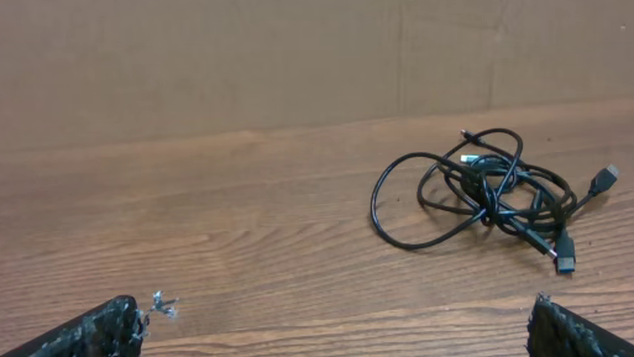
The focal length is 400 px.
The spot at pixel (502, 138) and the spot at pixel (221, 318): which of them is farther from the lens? The spot at pixel (502, 138).
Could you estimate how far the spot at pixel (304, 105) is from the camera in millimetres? 610 mm.
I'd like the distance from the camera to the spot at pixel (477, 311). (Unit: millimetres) 291 mm.
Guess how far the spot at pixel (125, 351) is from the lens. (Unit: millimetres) 91 mm.
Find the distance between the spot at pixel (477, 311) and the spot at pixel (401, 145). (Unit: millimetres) 284 mm.
